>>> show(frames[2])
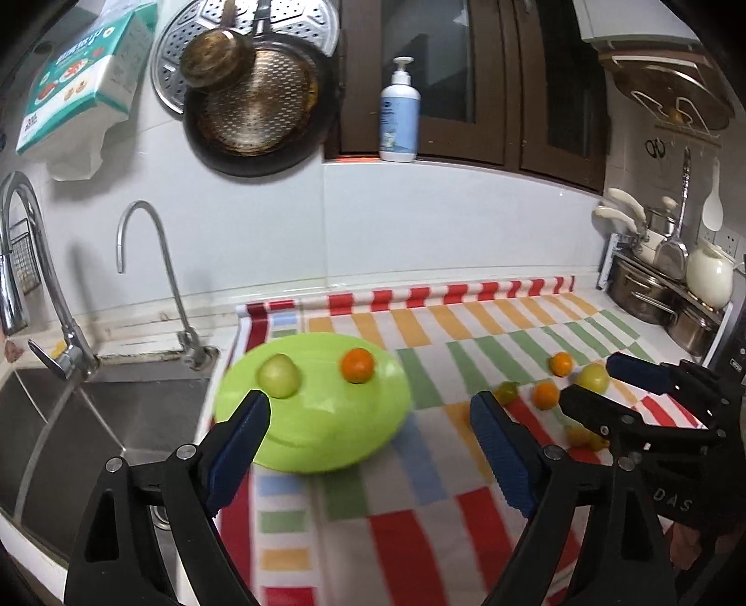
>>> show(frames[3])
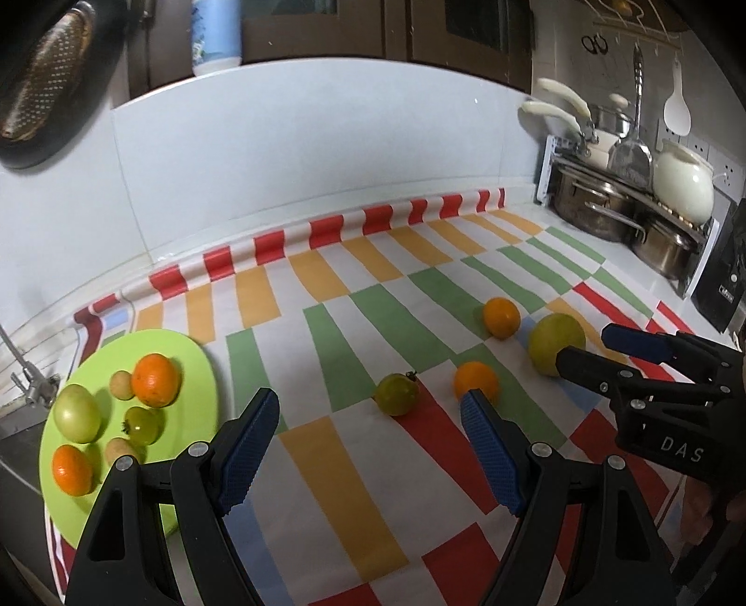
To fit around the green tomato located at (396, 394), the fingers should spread 3.0 cm.
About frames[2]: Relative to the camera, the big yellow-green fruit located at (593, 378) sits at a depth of 28.0 cm.
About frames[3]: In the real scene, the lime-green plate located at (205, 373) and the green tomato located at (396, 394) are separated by 14.2 cm, point to point.
